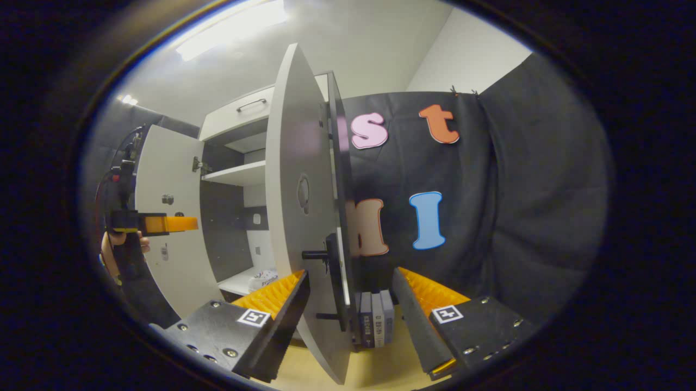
Need depth of the spot at pixel (417, 156) from the camera. [cm]
75.6 centimetres.

Need depth of the spot at pixel (244, 190) from the camera. [cm]
73.4 centimetres.

Need depth of the spot at pixel (416, 81) from the camera. [cm]
163.0 centimetres.

Need depth of the spot at pixel (445, 109) from the camera. [cm]
73.5 centimetres.

Need depth of the spot at pixel (294, 322) from the camera. [cm]
8.7 centimetres.

